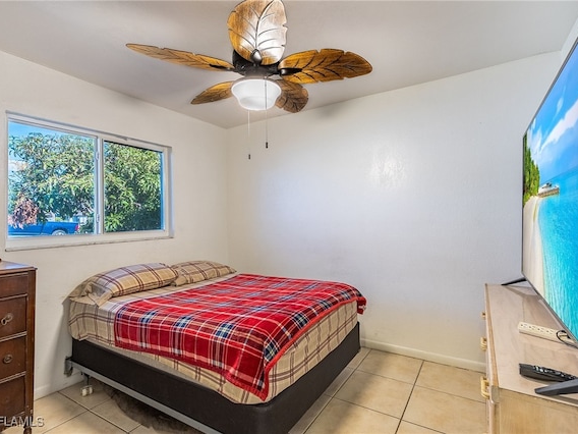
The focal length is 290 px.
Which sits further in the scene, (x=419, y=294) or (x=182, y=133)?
(x=182, y=133)

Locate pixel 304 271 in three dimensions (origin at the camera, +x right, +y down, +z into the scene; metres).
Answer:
(0.19, 0.63, 3.33)

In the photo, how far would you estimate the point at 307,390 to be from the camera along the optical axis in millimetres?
1703

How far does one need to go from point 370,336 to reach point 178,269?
6.72 feet

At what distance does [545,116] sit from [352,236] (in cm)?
192

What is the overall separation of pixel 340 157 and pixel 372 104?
2.01 ft

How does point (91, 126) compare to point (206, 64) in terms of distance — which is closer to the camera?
point (206, 64)

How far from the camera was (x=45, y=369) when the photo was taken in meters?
2.29

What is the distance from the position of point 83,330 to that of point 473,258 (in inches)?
125

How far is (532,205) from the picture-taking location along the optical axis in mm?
1527

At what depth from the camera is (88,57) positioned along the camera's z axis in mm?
2213

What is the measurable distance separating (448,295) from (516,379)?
6.04 ft

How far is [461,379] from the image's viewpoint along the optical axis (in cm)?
226

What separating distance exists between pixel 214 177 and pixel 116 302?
2.02m

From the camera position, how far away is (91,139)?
8.95ft

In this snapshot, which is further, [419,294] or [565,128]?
[419,294]

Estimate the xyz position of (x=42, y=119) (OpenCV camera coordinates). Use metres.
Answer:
(-1.96, -0.77, 2.36)

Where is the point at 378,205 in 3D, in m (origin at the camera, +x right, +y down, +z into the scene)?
(0.90, -0.12, 2.86)

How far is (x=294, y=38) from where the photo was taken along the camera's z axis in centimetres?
195

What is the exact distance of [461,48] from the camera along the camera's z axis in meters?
2.09

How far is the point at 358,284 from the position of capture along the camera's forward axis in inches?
117

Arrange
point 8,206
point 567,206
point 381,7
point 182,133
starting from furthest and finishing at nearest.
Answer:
1. point 182,133
2. point 8,206
3. point 381,7
4. point 567,206

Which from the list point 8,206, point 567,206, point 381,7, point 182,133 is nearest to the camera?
point 567,206
